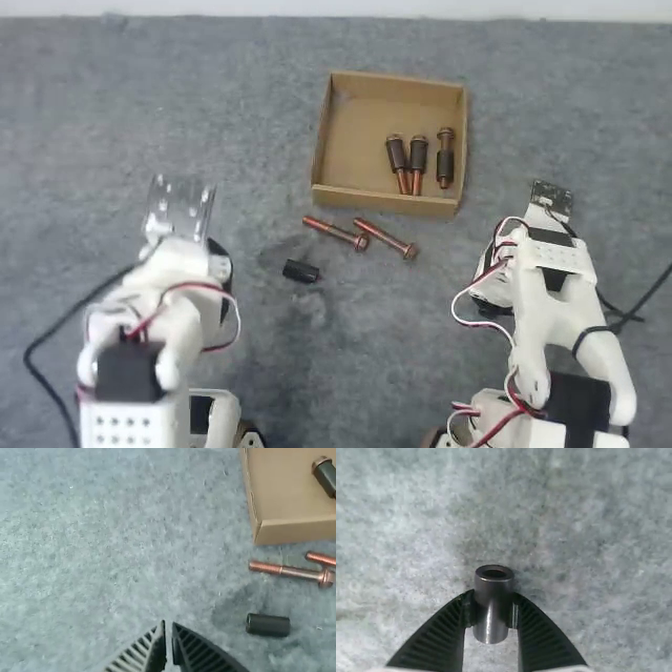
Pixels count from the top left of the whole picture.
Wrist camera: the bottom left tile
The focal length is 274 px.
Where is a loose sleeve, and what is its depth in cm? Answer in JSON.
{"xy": [268, 625], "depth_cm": 21.5}
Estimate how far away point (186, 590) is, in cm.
23.5
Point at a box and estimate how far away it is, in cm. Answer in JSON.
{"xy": [304, 531], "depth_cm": 22.6}
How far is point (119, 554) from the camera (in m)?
0.25
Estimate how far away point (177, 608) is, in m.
0.23
